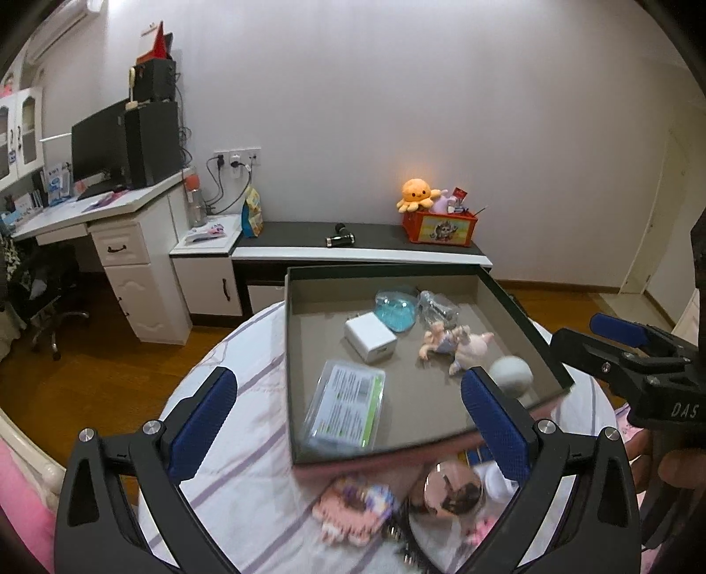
Q1. depth from camera for the spot at pixel [428, 177]
I need it in centimeters.
A1. 127.2 centimeters

Q2. Work out how far the spot at pixel [350, 136] is from the spot at pixel [337, 80]. I need it in centimeters.
A2. 29.1 centimeters

Q3. Please verify whether the lens is less than 9 centimeters from the spot at pixel [449, 475].
A3. No

Q4. Hey, which is nearer the camera, the spot at pixel [361, 273] or the spot at pixel [246, 421]?
A4. The spot at pixel [246, 421]

